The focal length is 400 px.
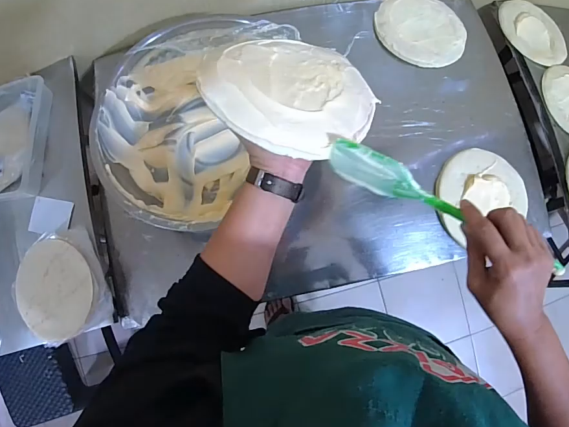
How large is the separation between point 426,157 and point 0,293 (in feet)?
2.976

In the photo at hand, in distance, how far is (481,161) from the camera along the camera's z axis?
68.7cm

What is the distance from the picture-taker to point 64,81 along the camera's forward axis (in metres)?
0.729

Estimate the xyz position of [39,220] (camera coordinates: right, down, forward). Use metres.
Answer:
(-0.476, -0.001, 0.667)

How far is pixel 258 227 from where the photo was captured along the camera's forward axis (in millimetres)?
384

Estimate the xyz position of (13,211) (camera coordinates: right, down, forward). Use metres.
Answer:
(-0.572, -0.023, 0.700)

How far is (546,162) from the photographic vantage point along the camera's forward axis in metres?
0.993

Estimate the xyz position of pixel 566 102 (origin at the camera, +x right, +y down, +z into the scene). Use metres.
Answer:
(0.633, -0.276, 0.715)

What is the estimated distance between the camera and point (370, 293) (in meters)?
1.387

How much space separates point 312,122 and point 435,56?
1.698 ft

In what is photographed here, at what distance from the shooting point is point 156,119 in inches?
29.08

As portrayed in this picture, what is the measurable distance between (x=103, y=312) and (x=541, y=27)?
1140mm

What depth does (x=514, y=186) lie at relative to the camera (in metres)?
0.677

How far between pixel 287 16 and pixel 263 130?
54.5cm

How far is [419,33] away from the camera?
752 mm

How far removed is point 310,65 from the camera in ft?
1.424
